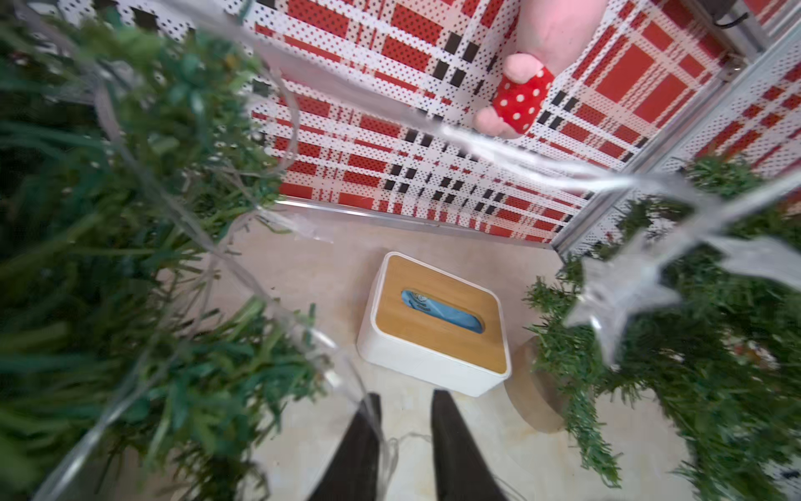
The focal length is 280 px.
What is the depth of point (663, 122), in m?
0.56
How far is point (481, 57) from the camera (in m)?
0.40
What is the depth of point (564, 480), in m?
0.34
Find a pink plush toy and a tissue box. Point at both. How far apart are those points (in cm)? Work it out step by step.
Pink plush toy: pixel (557, 25), depth ≈ 29.3 cm
Tissue box: pixel (410, 341), depth ≈ 30.5 cm
Difference in the image plane ≈ 34.8 cm
Depth difference = 30.5 - 29.3 = 1.2 cm
Distance = sqrt(difference in the image plane^2 + depth difference^2) = sqrt(34.8^2 + 1.2^2) = 34.8 cm
